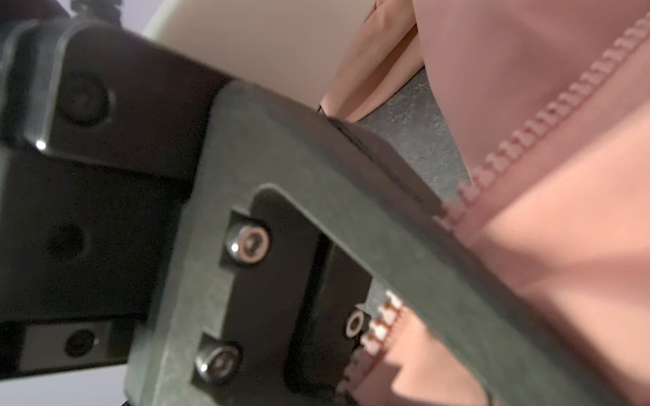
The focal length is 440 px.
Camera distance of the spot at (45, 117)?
Its depth is about 6.8 cm.
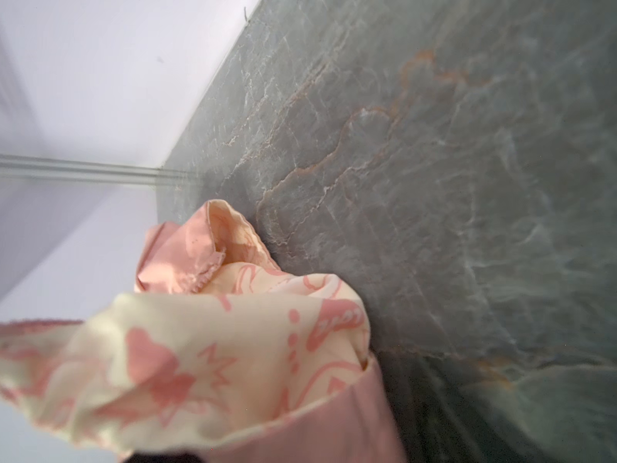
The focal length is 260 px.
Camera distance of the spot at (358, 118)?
Its depth is about 11.6 cm.
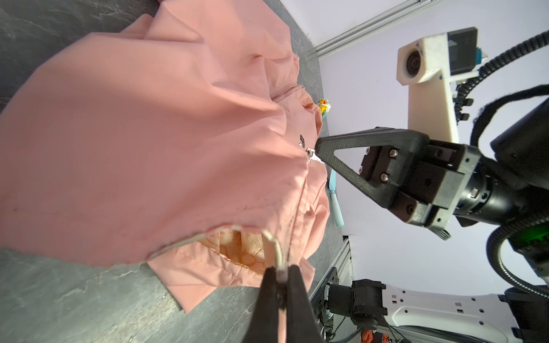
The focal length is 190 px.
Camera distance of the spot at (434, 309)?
Its depth is about 36.1 cm.
